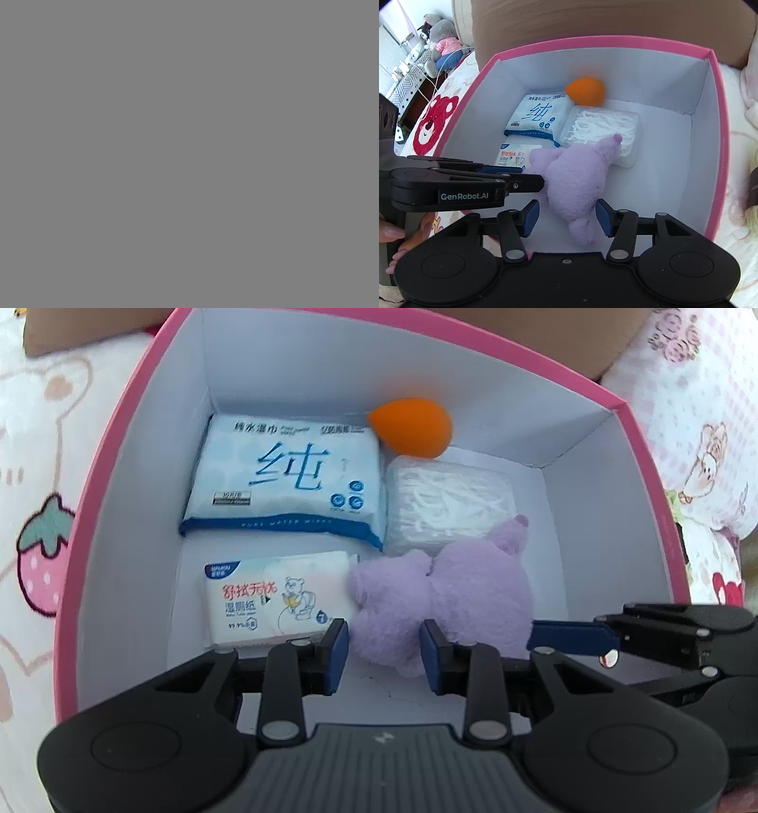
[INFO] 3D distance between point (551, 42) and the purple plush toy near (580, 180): 0.162 metres
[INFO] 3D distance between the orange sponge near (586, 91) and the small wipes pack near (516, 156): 0.128 metres
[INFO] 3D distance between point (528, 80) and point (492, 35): 0.191 metres
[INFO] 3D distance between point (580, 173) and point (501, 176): 0.063 metres
